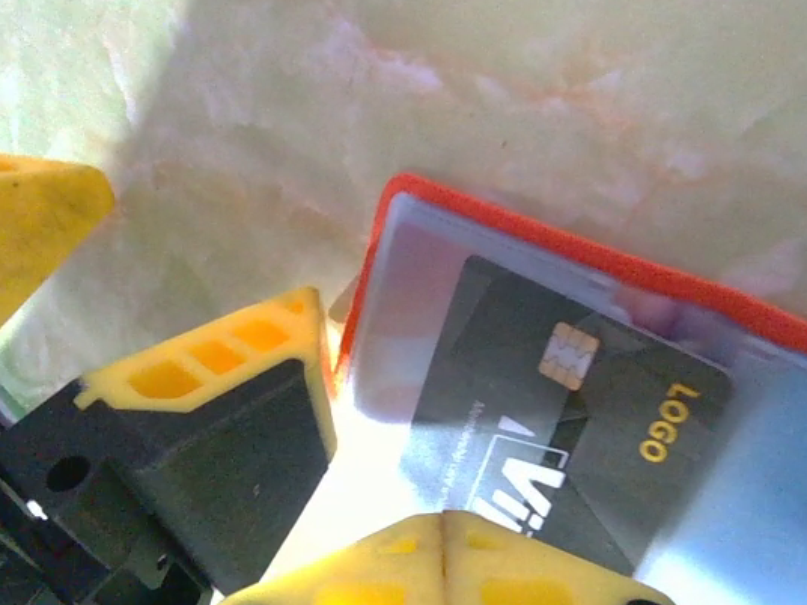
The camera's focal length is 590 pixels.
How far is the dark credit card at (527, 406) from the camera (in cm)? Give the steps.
Physical size ≈ 6.1 cm
Endpoints: (429, 373), (707, 469)
Size in the image = √((707 - 429)² + (469 - 373)²) = 294 px
Distance = focal length × physical size / size in the image = 590 × 6.1 / 294 = 12.2 cm
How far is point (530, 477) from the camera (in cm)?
12.7
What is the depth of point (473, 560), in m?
0.074
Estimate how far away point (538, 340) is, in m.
0.121
